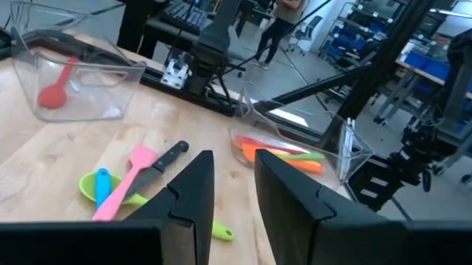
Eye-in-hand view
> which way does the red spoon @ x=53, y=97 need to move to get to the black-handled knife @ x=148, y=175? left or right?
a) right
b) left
a
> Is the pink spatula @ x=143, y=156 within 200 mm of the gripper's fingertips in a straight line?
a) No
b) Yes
a
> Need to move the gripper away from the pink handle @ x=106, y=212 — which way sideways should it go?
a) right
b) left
a
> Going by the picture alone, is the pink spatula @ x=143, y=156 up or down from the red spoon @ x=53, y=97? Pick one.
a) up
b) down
b
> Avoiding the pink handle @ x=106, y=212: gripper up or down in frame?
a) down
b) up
b
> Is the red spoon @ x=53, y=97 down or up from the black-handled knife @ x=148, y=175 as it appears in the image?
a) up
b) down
a
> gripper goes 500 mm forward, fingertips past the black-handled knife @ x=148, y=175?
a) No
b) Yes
b
